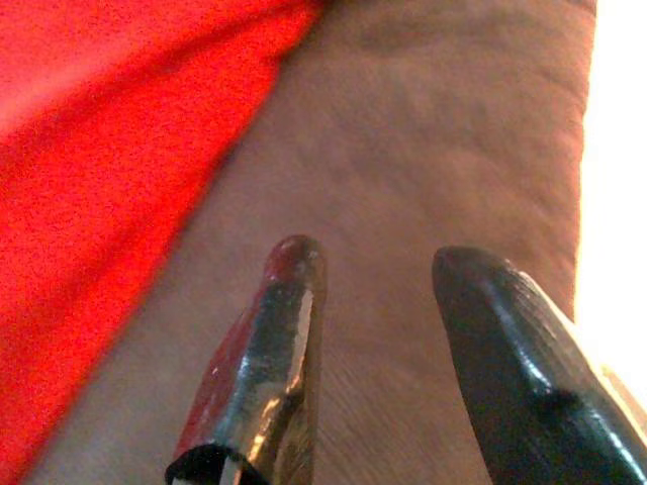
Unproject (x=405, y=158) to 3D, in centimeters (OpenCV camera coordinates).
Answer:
(4.4, -4.3, 21.9)

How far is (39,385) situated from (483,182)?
23.3 centimetres

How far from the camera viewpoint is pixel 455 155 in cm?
21.7

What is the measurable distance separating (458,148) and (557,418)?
184mm

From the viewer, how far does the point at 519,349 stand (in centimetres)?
6.1

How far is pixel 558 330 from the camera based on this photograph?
0.206 feet

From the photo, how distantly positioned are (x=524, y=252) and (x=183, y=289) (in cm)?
16.5

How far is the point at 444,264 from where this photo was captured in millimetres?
95

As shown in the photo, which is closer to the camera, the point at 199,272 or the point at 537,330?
the point at 537,330

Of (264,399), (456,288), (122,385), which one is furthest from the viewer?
(122,385)

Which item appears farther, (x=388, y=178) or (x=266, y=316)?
(x=388, y=178)

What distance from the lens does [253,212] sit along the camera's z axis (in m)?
0.22

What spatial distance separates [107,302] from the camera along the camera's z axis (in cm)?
20.5

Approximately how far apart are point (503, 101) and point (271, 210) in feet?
0.48

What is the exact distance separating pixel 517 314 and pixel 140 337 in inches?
7.23

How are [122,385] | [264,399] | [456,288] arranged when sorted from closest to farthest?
[264,399] → [456,288] → [122,385]

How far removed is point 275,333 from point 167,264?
0.17m

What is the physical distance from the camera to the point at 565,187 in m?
0.21

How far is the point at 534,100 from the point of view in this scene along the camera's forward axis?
23.7cm

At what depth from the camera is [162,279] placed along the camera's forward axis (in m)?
0.21

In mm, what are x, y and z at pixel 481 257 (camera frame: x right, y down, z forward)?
(32, 4, 83)

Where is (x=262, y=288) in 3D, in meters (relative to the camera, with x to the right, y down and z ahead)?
(-0.011, 0.009, 0.074)
